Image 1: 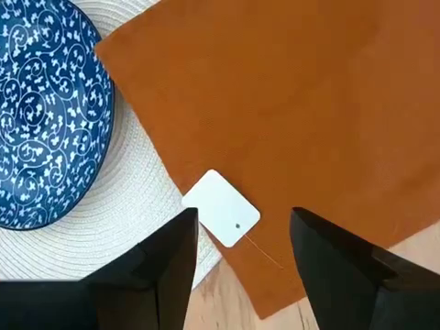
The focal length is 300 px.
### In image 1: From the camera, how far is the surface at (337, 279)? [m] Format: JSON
{"answer_m": 0.073}

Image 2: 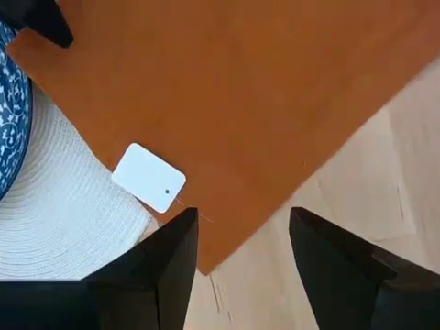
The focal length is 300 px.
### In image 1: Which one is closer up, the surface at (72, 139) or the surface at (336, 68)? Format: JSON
{"answer": "surface at (336, 68)"}

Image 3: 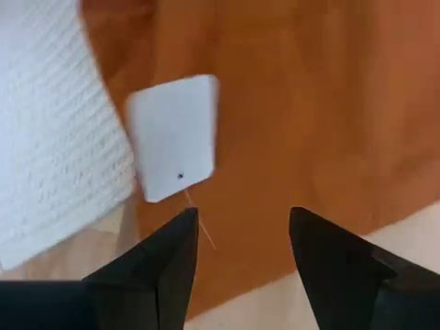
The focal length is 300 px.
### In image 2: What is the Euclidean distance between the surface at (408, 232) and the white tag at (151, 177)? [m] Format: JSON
{"answer_m": 0.178}

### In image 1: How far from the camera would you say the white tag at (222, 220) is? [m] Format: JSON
{"answer_m": 0.217}

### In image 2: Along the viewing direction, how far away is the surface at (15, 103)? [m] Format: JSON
{"answer_m": 0.260}

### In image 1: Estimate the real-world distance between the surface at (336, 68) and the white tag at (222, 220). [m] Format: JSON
{"answer_m": 0.128}

